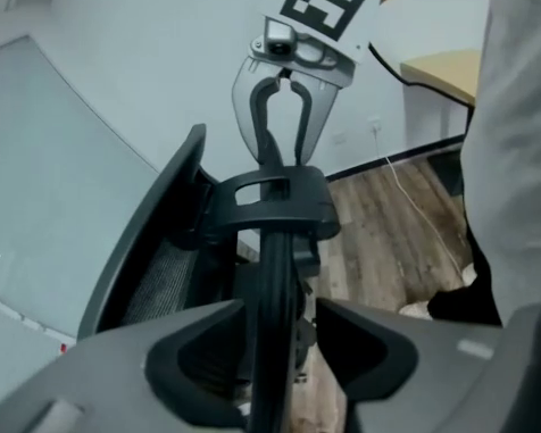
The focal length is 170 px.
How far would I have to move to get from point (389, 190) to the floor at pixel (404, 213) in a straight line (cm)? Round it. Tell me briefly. The actual distance between point (389, 190) and the floor at pixel (404, 213) is close to 21 cm.
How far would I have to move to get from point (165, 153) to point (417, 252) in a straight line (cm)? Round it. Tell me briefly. The actual distance between point (165, 153) and point (417, 252) is close to 174 cm.
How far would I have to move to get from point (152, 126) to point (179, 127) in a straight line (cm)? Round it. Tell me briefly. The actual distance between point (152, 126) and point (179, 127) is close to 21 cm.
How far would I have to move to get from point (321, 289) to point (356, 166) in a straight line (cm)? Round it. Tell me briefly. The actual distance between point (321, 289) and point (356, 166) is close to 94 cm.
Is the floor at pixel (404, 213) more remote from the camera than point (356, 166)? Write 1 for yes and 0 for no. 0
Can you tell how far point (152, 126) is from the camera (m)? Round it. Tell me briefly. In this image, the depth of point (152, 126) is roughly 1.00 m.
